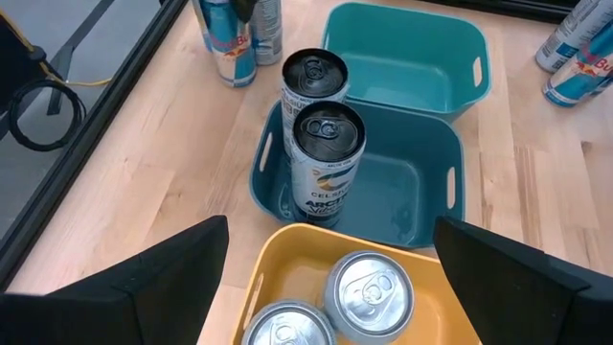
Query: If an object at the centre and the blue bin at (412, 52) were listed from right to left, would the blue bin at (412, 52) be listed after or before the centre object?
Result: Before
Query: With columns numbered from the left edge, is the column shift that would bring the teal tray at (412, 168) to the centre negative or positive?
Result: Negative
